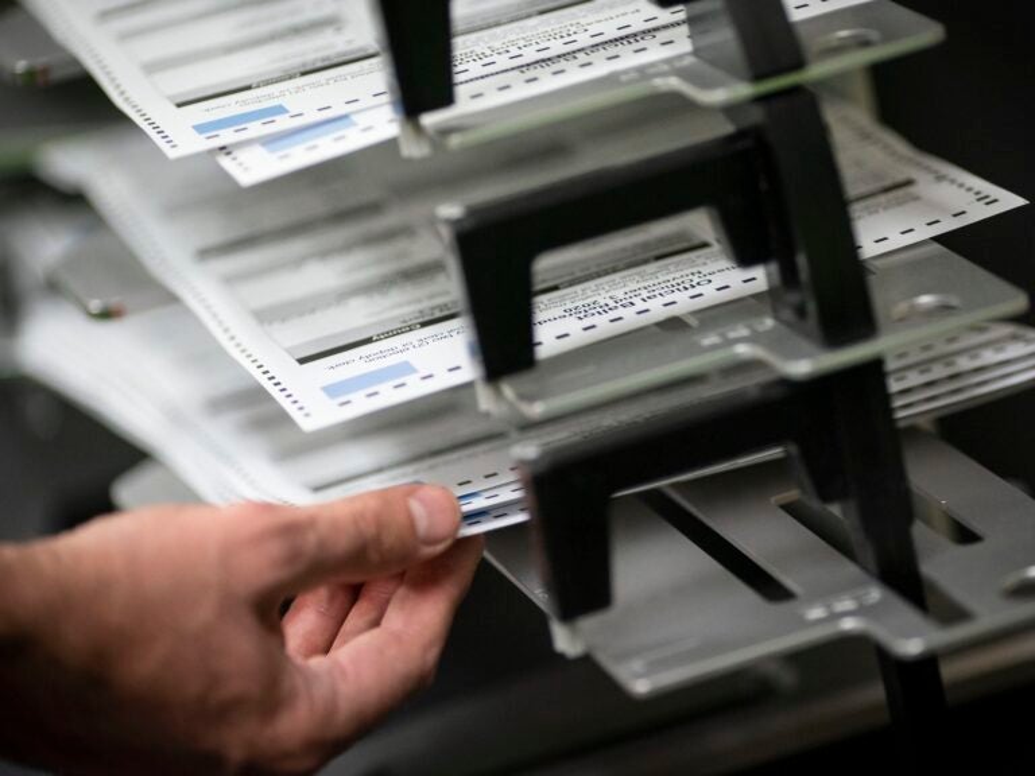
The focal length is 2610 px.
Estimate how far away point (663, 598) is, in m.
0.70
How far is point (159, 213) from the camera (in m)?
0.94
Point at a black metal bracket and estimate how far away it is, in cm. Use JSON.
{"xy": [597, 213], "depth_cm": 67.0}
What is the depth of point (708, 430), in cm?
67.3
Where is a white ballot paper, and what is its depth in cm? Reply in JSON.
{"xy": [395, 293], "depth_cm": 83.4}
